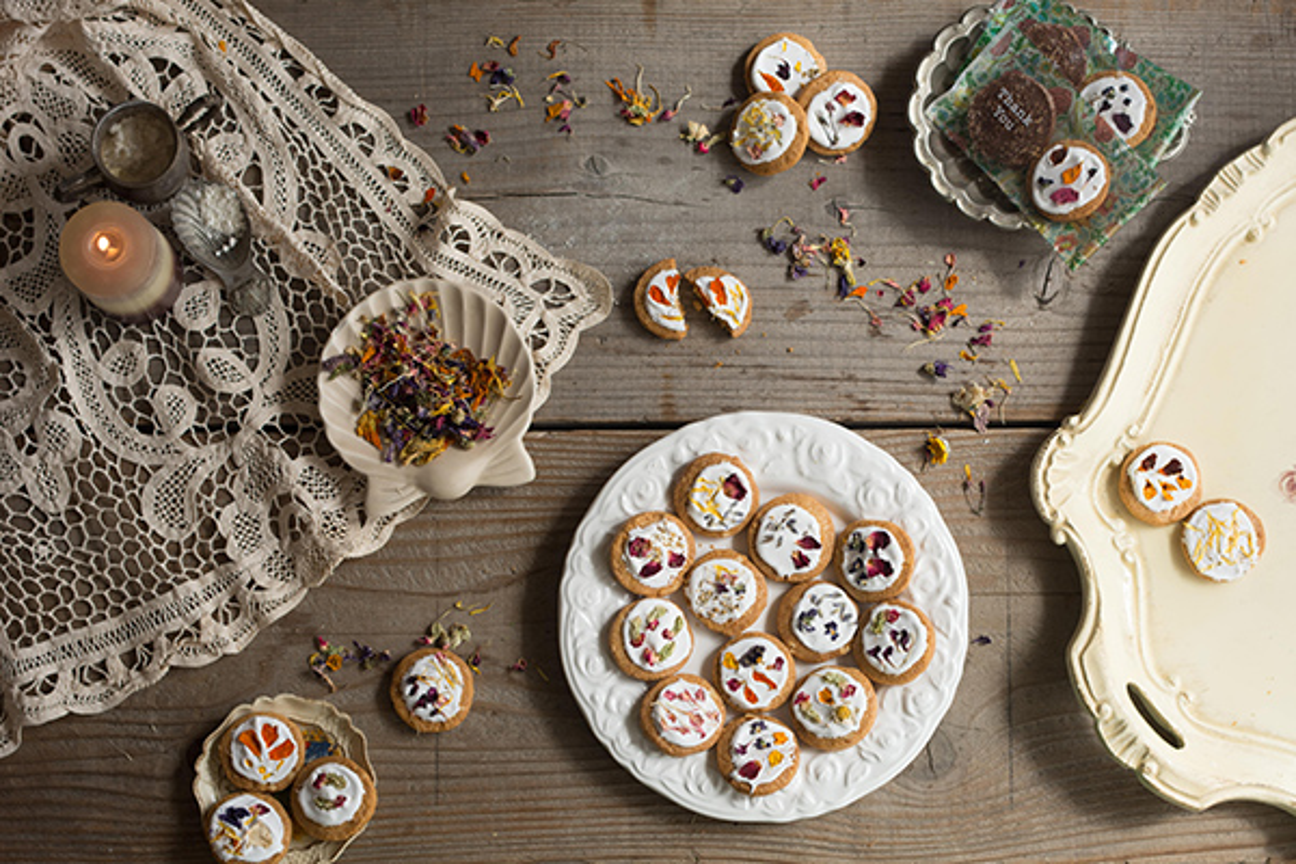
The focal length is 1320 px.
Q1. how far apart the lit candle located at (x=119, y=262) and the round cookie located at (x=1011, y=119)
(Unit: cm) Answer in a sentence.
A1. Taking depth into account, the lit candle located at (x=119, y=262) and the round cookie located at (x=1011, y=119) are 56.5 cm apart.

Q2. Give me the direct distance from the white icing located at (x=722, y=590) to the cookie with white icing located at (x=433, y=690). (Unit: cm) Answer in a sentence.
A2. The cookie with white icing located at (x=433, y=690) lies at a distance from the white icing located at (x=722, y=590) of about 19.7 cm.

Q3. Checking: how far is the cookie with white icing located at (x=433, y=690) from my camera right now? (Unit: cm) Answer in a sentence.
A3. The cookie with white icing located at (x=433, y=690) has a depth from the camera of 84.7 cm.

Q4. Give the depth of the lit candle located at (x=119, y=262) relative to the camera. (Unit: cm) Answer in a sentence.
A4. From where the picture was taken, the lit candle located at (x=119, y=262) is about 79.5 cm away.

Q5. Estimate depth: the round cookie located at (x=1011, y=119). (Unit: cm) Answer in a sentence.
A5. The distance from the camera to the round cookie located at (x=1011, y=119) comes out to 84.8 cm.

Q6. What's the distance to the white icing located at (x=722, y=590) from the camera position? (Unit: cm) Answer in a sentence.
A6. The camera is separated from the white icing located at (x=722, y=590) by 84.7 cm.

